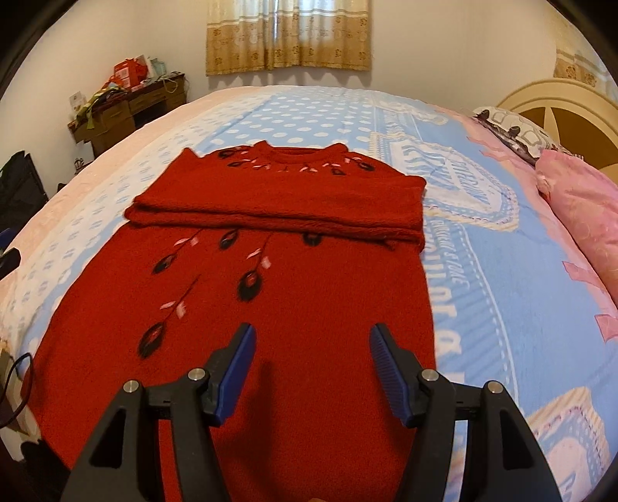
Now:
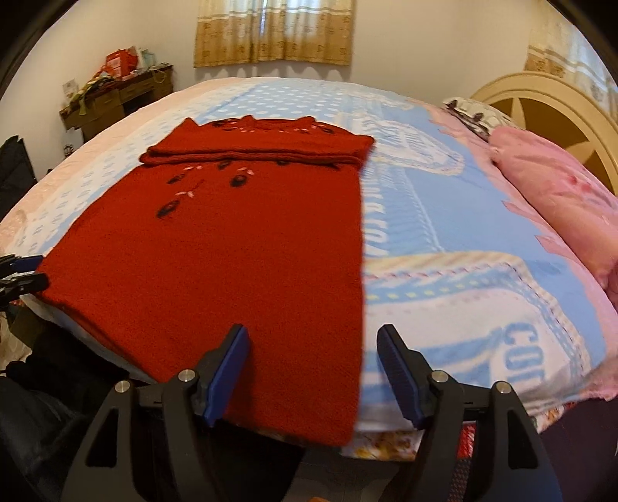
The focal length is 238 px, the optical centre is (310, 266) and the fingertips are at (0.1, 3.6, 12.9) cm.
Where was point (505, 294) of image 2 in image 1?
[564, 446]
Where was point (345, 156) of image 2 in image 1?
[401, 230]
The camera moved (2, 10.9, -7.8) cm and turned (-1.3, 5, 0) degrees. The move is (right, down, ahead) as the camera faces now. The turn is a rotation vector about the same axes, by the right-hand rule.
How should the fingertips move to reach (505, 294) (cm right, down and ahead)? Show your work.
Same point in image 1: (564, 446)
Lens distortion: too large to triangulate
Depth: about 14.6 cm
Right of the camera: about 16.1 cm
Down from the camera: about 2.3 cm
Offset = (right, down, depth) - fingertips = (16.1, 2.3, 14.6) - (0.1, 3.6, 12.9) = (16.0, -1.3, 1.7) cm
Between the fingers? no
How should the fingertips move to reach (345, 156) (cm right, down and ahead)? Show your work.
Same point in image 1: (401, 230)
Lens distortion: too large to triangulate
Depth: about 29.8 cm
Right of the camera: about 4.9 cm
Down from the camera: about -15.0 cm
Offset = (right, down, depth) - fingertips = (4.9, -15.0, 29.8) - (0.1, 3.6, 12.9) = (4.8, -18.6, 16.9) cm
Between the fingers? no
